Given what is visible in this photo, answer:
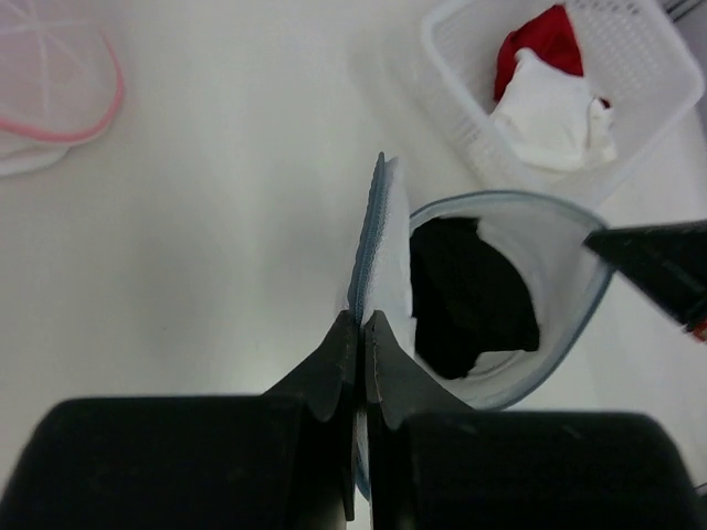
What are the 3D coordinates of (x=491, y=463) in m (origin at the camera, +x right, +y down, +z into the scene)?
(0.009, 0.014, 0.031)

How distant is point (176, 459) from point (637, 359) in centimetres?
66.2

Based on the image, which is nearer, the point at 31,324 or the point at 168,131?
the point at 31,324

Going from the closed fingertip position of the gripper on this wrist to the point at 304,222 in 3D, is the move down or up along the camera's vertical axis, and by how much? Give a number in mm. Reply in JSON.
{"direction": "up", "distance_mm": 65}

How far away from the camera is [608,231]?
305mm

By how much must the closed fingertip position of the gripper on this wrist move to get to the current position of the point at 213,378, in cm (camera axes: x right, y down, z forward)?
(-13.6, 8.5, 25.0)

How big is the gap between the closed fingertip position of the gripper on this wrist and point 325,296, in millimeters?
300

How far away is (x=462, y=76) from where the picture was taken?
1.793ft

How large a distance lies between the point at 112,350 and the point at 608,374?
1.844 feet

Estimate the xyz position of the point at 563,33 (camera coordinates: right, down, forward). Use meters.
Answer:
(0.261, -0.296, 0.545)

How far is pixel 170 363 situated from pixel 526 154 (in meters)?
0.441

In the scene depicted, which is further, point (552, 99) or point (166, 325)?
point (552, 99)

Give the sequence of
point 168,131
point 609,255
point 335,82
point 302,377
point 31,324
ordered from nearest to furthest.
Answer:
point 302,377 → point 609,255 → point 31,324 → point 168,131 → point 335,82

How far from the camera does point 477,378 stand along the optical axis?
1.143ft

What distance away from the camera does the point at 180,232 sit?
1.361 feet

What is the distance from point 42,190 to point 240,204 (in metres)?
0.173

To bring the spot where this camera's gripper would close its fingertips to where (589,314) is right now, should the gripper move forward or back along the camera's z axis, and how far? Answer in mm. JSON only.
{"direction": "forward", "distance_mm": 167}

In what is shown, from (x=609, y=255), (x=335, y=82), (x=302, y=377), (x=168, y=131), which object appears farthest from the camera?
(x=335, y=82)

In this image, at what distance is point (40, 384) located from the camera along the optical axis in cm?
35.7

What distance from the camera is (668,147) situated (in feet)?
2.177

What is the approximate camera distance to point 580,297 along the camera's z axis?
324mm

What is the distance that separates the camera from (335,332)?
120mm

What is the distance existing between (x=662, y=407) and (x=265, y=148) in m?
0.595

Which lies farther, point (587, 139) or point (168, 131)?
point (587, 139)

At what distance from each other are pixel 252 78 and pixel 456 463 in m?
0.504

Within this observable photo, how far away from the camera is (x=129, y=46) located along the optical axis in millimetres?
433

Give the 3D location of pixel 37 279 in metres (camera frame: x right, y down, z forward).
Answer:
(-0.280, 0.012, 0.370)
